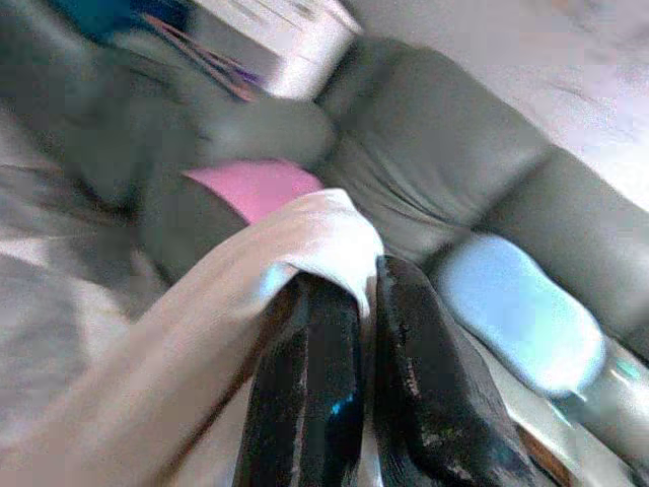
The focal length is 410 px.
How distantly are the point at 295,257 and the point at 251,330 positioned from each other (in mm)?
16

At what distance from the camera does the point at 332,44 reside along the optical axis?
113.9 centimetres

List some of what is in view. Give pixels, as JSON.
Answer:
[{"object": "cloth", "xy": [304, 229]}]

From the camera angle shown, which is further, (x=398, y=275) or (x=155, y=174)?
(x=155, y=174)

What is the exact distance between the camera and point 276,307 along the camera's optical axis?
0.078 meters

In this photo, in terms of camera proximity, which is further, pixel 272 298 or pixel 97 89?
pixel 97 89

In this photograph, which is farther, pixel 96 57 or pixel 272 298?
pixel 96 57

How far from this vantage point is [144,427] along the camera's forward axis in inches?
3.06

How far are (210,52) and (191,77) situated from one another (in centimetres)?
13.4

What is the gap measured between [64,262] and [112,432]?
106.1 centimetres

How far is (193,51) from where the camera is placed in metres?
0.957

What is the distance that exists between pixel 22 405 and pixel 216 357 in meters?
0.976

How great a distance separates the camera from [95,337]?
0.907 meters

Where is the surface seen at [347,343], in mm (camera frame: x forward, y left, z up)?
(64, -3, -16)

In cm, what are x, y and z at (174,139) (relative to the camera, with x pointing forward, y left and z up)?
(95.6, 35.7, 24.3)

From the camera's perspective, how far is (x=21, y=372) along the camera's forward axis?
0.826m

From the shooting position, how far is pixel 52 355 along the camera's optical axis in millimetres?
858

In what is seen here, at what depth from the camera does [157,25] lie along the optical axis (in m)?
0.956
